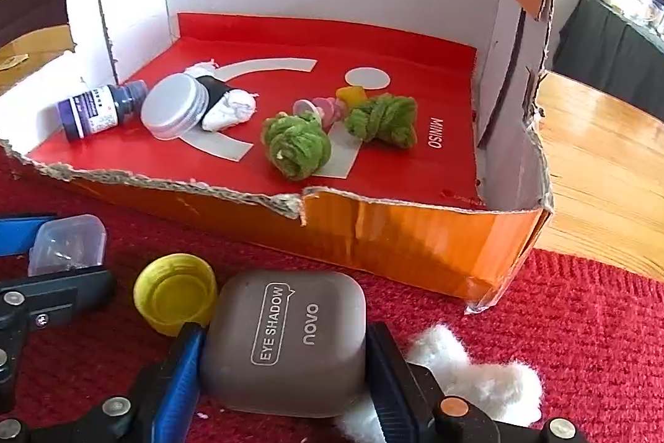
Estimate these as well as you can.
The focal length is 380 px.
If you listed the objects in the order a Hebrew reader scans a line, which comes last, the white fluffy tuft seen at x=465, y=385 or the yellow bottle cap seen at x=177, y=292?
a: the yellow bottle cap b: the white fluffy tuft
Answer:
a: the yellow bottle cap
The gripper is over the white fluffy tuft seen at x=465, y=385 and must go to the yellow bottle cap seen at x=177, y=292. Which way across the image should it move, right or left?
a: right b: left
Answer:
b: left
